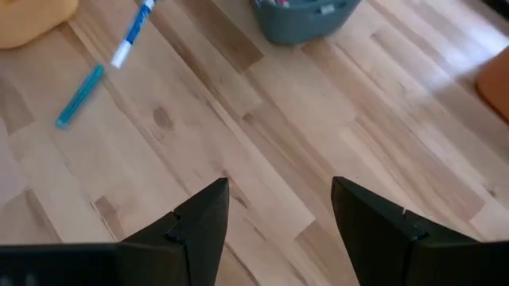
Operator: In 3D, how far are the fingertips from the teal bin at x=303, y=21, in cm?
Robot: 24
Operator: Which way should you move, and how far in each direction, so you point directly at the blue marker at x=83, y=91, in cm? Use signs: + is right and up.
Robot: [-22, 1]
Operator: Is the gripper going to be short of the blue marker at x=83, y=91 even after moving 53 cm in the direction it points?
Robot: No
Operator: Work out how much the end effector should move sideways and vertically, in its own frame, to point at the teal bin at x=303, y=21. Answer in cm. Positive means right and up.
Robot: [4, 8]
